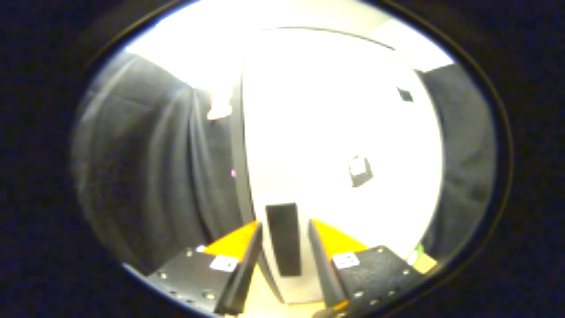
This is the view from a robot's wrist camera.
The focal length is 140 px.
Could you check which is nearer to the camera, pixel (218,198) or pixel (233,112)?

Pixel (233,112)

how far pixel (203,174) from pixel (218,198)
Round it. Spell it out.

Sixteen centimetres

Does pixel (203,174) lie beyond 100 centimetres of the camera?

No

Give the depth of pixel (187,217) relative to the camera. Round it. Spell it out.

Fifty-four centimetres

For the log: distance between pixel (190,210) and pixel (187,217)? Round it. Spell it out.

Five centimetres

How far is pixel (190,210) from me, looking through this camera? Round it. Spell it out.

Fifty-seven centimetres

